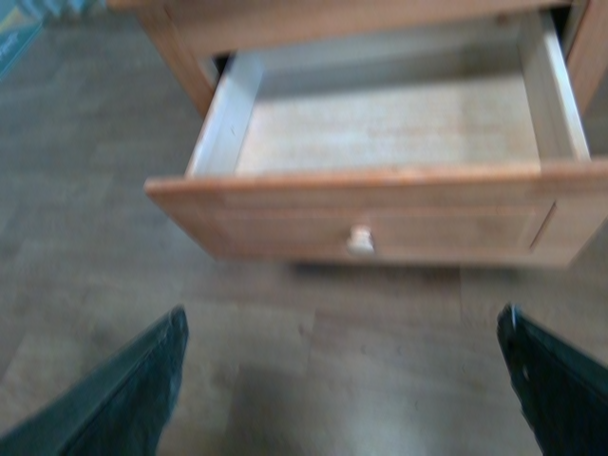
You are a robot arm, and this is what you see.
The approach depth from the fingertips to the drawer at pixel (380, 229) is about 0.215 m.
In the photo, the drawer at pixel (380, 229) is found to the right of the gripper.
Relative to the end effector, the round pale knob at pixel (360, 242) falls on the right.
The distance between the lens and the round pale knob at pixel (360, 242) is 0.326 m.
